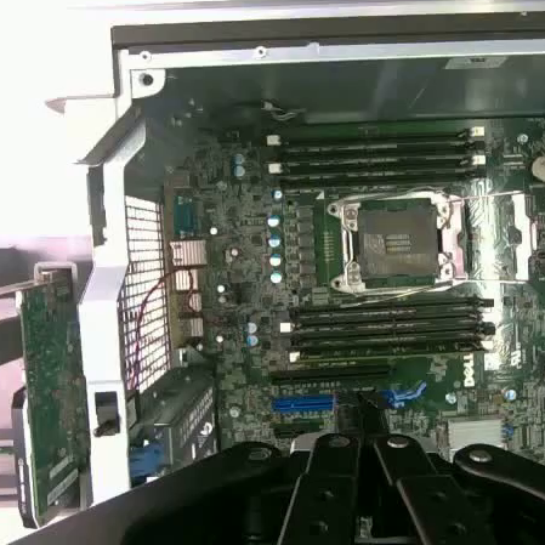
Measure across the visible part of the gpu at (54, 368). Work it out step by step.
Physical size: about 16.4 cm
Endpoints: (48, 273), (63, 508)
Size in pixels = sqrt((63 - 48)^2 + (508 - 273)^2) = 235 px
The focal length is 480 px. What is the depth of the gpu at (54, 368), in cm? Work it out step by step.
Depth = focal length * physical size / size in pixels = 480 * 16.4 / 235 = 33.5 cm
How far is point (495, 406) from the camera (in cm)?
36.6
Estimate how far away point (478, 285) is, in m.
0.362
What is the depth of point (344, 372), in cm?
35.9
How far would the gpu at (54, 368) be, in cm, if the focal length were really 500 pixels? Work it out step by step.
Depth = focal length * physical size / size in pixels = 500 * 16.4 / 235 = 34.9 cm
